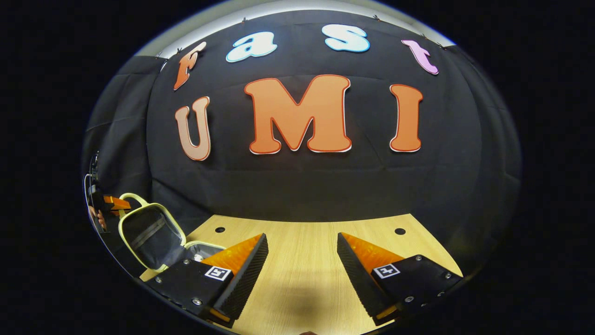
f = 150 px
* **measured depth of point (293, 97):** 44.9 cm
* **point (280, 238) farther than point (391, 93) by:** 17.0 cm
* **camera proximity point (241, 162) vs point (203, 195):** Point (241, 162)
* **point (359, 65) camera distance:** 37.6 cm
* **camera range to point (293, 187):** 58.9 cm
